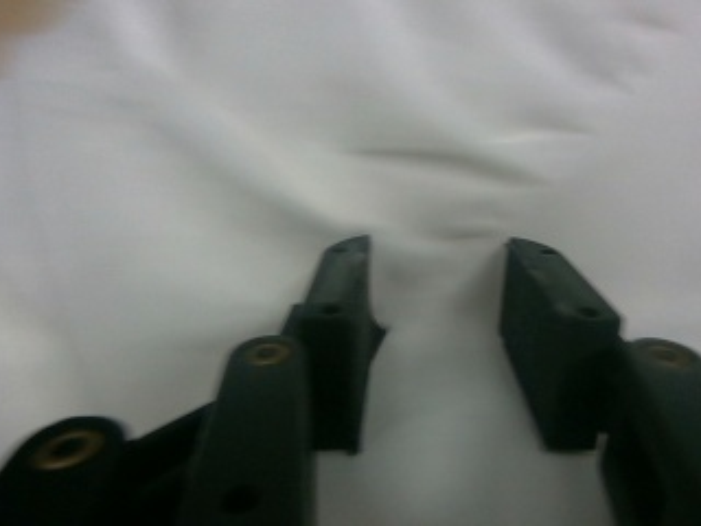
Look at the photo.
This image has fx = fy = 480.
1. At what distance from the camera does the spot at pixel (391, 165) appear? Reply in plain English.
From where the picture was taken, the spot at pixel (391, 165) is about 5.5in away.
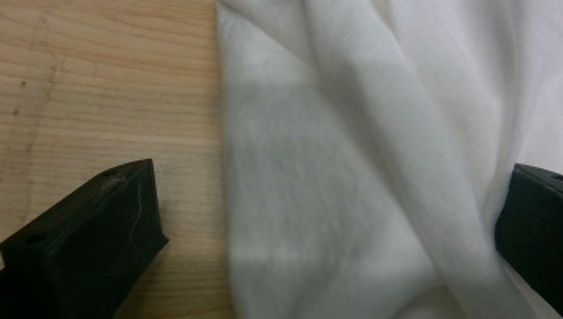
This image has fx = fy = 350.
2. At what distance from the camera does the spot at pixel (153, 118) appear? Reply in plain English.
From where the picture was taken, the spot at pixel (153, 118) is about 5.1in away.
